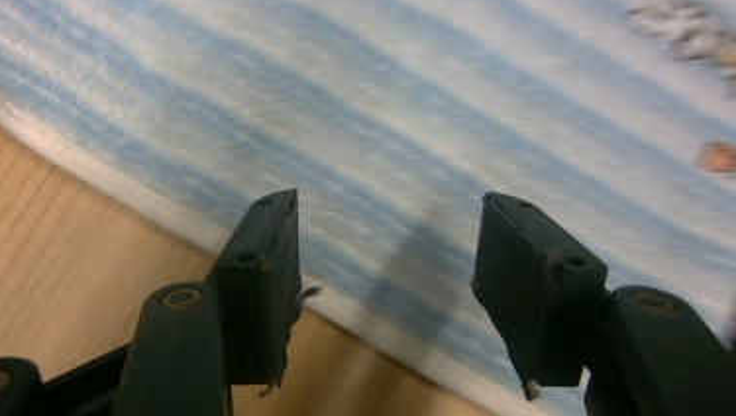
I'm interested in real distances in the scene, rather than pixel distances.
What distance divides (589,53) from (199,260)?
0.431ft

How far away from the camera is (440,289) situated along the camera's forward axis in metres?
0.120

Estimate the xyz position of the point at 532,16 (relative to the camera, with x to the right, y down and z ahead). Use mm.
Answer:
(51, -59, 133)

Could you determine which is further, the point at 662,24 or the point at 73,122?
the point at 662,24

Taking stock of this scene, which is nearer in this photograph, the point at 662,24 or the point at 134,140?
the point at 134,140

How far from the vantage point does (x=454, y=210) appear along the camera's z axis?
123mm

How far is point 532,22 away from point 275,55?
7.9 centimetres

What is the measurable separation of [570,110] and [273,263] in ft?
0.338

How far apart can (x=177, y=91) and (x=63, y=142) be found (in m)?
0.034

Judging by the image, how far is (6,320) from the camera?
0.108 metres

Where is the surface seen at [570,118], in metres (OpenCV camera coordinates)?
(0.061, -0.027, 0.130)

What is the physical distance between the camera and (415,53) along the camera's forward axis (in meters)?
0.128

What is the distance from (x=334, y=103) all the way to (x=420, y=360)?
0.251 ft

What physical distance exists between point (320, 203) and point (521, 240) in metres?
0.057

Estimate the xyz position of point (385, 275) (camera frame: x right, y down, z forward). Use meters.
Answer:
(0.005, 0.019, 0.119)

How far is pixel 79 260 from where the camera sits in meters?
0.112

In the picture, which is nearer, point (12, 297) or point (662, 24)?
point (12, 297)

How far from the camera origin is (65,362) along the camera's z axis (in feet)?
0.355

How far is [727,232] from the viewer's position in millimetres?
130

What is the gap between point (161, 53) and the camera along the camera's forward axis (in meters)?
0.120

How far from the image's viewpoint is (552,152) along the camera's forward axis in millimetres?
128
